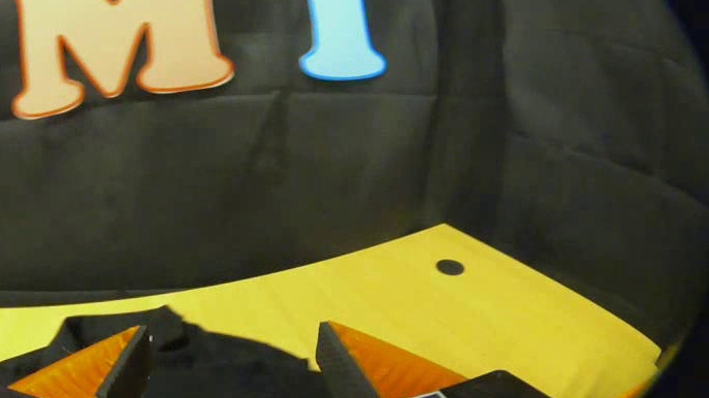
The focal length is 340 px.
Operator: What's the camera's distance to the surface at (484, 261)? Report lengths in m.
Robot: 0.551 metres
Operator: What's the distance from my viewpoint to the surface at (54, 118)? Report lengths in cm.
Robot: 29.5 centimetres
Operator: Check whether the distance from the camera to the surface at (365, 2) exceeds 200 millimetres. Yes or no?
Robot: Yes
